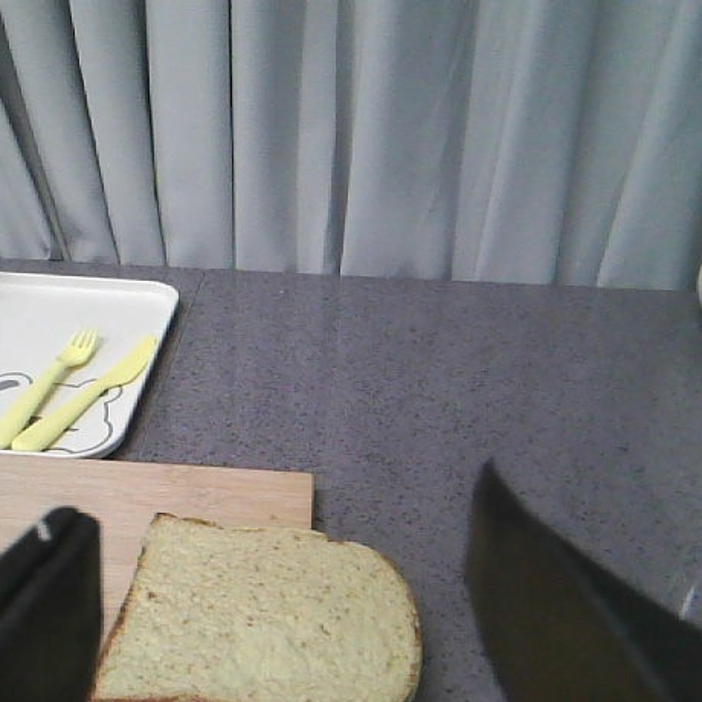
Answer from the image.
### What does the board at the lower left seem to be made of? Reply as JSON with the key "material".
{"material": "wood"}

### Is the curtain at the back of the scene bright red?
No, the curtain is a pale grey-blue.

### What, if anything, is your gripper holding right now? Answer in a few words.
Nothing, it looks empty.

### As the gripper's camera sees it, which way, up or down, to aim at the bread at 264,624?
Down

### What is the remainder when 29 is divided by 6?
The remainder is 5.

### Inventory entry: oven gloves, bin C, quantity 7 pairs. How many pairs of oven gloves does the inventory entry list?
The entry lists 7 pairs of oven gloves.

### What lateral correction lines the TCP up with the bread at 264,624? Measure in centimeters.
0.5 cm to the left

